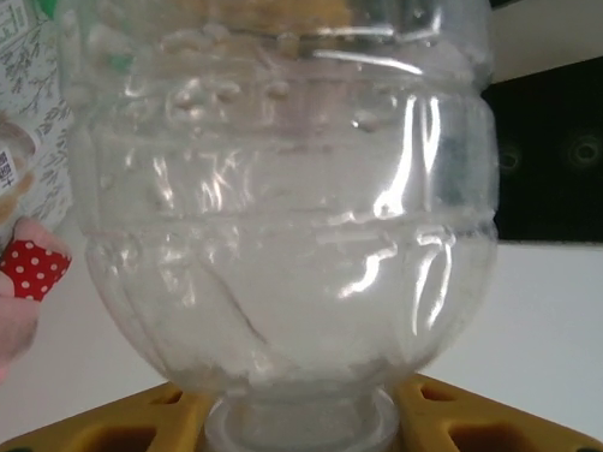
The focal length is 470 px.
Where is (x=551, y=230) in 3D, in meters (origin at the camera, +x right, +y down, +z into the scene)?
(0.059, 0.001, 0.111)

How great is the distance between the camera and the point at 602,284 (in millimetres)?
859

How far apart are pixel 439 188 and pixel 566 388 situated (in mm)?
836

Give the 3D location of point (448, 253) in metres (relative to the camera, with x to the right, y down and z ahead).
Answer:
(0.025, 0.005, 0.081)

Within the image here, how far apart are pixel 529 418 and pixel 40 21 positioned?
56.0 centimetres

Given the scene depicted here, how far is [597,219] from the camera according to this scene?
0.104 metres

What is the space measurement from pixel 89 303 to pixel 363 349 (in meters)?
0.701

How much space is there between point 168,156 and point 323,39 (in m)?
0.030

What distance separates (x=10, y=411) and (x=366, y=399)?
0.704m

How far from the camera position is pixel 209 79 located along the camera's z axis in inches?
2.92

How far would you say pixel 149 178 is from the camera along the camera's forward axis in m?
0.074

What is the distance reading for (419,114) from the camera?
77 millimetres

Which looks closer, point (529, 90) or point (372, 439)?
point (372, 439)

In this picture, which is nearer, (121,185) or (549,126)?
(121,185)

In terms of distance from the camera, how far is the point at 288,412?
0.077 m

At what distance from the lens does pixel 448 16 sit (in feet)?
0.264

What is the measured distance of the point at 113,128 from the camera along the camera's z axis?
0.077 metres

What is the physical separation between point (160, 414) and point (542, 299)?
87.2 cm

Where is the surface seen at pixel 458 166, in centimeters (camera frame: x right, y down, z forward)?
(2.8, -1.0, 8.3)

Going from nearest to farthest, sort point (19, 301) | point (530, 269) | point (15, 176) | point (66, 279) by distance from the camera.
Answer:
point (15, 176) < point (19, 301) < point (66, 279) < point (530, 269)

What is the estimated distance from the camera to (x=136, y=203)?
75mm

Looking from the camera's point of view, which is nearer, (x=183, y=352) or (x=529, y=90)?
(x=183, y=352)

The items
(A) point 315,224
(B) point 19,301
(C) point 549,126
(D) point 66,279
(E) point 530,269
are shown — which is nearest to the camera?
(A) point 315,224
